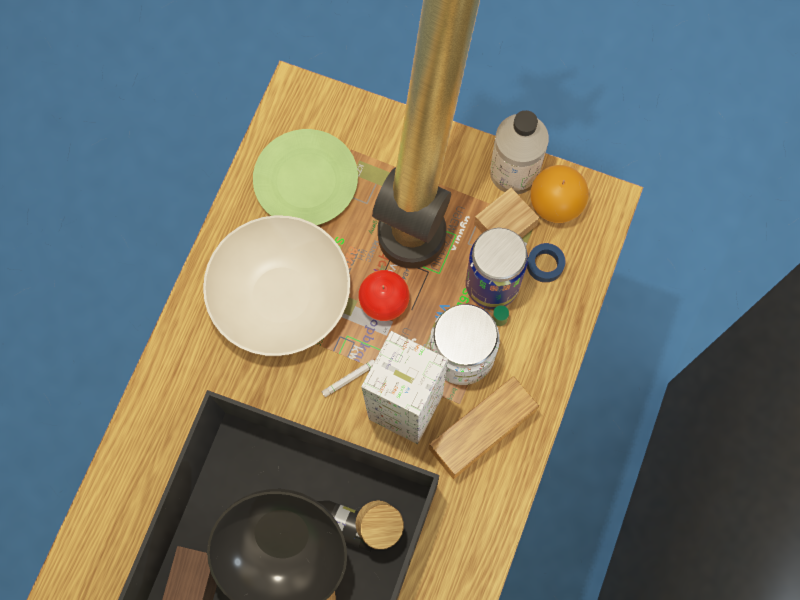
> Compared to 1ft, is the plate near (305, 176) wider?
no
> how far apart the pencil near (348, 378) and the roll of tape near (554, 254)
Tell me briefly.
Close to 1.1ft.
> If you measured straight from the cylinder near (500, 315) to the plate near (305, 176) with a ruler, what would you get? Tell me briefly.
approx 1.1ft
